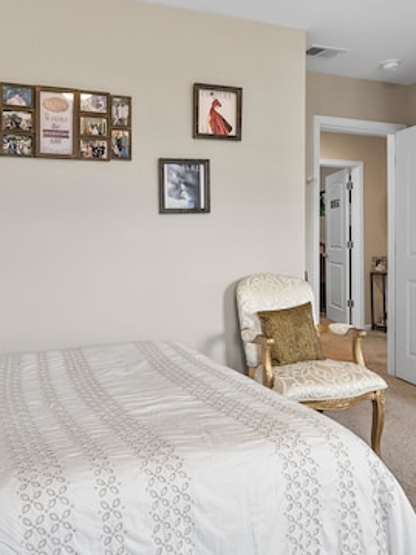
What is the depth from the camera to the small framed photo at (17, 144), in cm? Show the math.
Edges: (0, 145), (33, 145)
Actual size across the line of sight ~ 18.3 cm
Size in the image = 33 - 0 = 33 px
Focal length ~ 520 px
Distance from the camera = focal length * actual size / size in the image = 520 * 18.3 / 33 = 288.4 cm
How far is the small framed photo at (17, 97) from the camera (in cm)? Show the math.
Edges: (0, 95), (34, 95)
Actual size across the line of sight ~ 18.2 cm
Size in the image = 34 - 0 = 34 px
Distance from the camera = focal length * actual size / size in the image = 520 * 18.2 / 34 = 278.4 cm
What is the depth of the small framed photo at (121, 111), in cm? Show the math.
Edges: (121, 95), (121, 128)
Actual size across the line of sight ~ 19.2 cm
Size in the image = 128 - 95 = 33 px
Distance from the camera = focal length * actual size / size in the image = 520 * 19.2 / 33 = 302.5 cm
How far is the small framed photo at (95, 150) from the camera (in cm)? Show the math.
Edges: (79, 149), (109, 149)
Actual size across the line of sight ~ 17.4 cm
Size in the image = 109 - 79 = 30 px
Distance from the camera = focal length * actual size / size in the image = 520 * 17.4 / 30 = 301.6 cm
